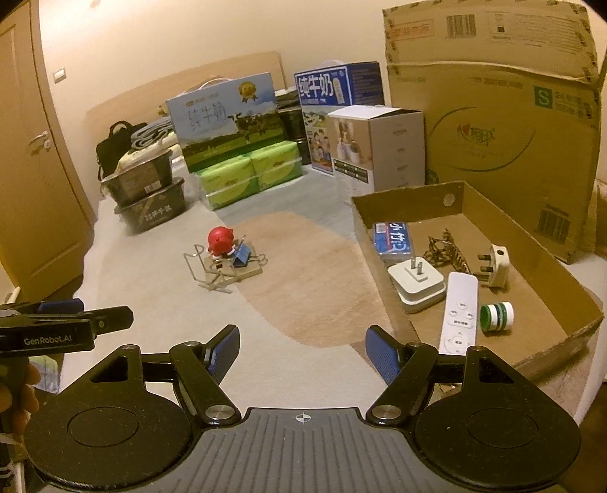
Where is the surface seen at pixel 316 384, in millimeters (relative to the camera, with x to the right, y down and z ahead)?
(15, 120, 262)

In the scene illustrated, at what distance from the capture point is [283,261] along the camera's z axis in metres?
0.438

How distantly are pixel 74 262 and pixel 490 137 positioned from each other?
2194 mm

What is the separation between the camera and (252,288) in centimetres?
39.8

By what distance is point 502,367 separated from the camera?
67 mm

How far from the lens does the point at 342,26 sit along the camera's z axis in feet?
3.622

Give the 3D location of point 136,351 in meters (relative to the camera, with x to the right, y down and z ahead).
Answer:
(-0.054, 0.029, 0.078)

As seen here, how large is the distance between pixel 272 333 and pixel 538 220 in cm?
42.4

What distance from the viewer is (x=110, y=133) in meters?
1.269

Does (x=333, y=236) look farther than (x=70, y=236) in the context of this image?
No

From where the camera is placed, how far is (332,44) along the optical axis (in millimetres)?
1234

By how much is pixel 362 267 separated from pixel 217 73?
1.745 m

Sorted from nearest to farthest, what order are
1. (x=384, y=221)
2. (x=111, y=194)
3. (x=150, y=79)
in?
1. (x=384, y=221)
2. (x=111, y=194)
3. (x=150, y=79)

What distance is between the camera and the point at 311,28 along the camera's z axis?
49.91 inches

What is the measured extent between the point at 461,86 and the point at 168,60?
1758 millimetres

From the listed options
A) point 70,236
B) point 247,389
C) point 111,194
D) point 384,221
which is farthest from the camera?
point 70,236

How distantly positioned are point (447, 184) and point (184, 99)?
0.592 metres

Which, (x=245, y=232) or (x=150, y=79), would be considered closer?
(x=245, y=232)

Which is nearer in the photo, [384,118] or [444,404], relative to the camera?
[444,404]

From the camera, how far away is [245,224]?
56.3cm

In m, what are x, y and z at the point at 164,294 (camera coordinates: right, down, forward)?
(-0.223, 0.052, 0.424)

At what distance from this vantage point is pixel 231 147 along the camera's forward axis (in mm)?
661

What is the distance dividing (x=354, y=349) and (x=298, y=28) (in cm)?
188.3
